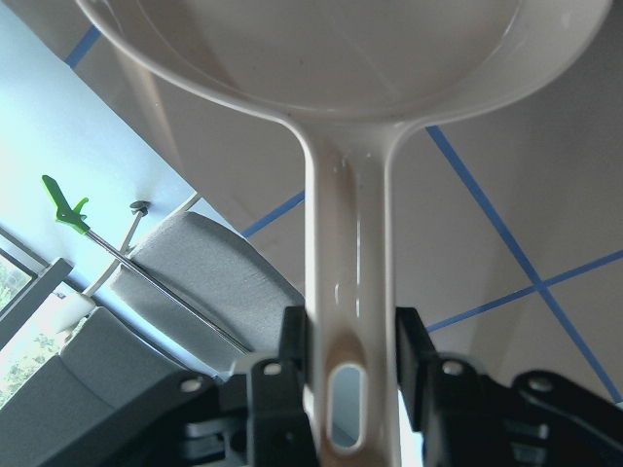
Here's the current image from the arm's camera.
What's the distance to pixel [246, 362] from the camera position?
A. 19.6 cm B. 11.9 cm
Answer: B
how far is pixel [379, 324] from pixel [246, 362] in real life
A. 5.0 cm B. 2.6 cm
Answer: A
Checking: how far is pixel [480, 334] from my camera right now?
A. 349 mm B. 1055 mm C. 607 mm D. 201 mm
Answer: C
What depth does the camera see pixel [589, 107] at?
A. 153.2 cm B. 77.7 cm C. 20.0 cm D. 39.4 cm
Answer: D
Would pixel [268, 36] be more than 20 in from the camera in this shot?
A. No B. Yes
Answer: A
